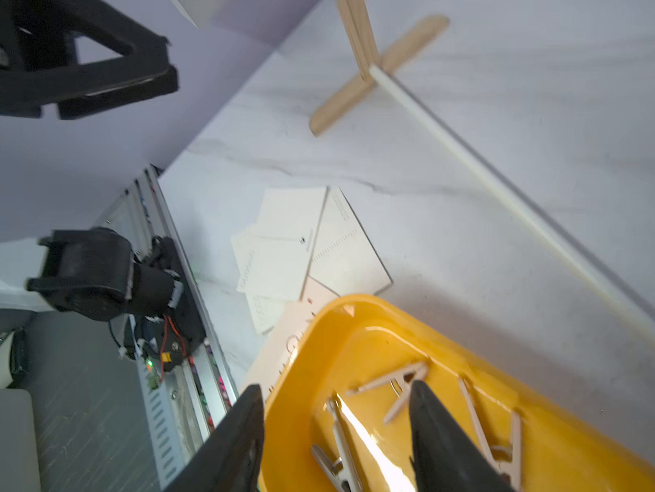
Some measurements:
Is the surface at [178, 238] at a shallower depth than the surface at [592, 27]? no
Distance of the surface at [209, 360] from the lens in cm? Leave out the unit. 35.7
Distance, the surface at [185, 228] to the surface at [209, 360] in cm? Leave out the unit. 21.1
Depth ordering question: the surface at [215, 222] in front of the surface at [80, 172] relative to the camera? yes
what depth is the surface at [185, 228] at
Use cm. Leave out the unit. 46.2
